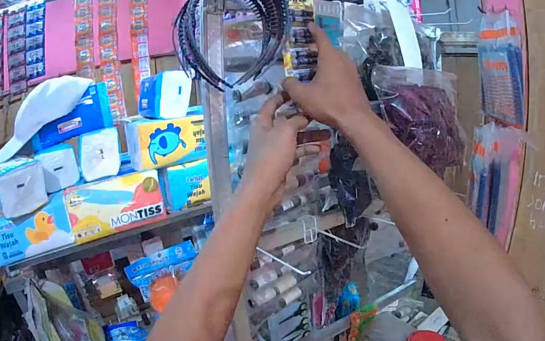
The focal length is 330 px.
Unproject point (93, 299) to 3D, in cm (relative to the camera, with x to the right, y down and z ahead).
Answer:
(-58.3, 38.4, 86.0)

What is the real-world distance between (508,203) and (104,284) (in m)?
1.099

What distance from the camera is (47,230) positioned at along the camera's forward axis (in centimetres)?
49.1

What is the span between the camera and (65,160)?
0.562 meters

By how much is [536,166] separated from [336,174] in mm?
492

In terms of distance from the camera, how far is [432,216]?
9.47 inches

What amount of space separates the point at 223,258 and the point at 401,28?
40.1 centimetres

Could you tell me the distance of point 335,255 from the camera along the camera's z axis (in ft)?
2.049

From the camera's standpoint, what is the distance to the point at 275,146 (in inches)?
13.09

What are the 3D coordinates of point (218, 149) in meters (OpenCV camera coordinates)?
(-0.074, -0.030, 0.446)

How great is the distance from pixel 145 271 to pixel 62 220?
229 millimetres

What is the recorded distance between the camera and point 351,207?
56.1 centimetres

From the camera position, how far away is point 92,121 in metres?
0.608

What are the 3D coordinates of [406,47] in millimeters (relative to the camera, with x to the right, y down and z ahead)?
(191, -187, 428)

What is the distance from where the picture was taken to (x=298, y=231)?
1.795 feet

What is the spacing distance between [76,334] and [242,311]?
429 mm

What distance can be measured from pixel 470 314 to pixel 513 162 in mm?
576

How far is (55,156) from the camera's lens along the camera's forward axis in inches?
21.50
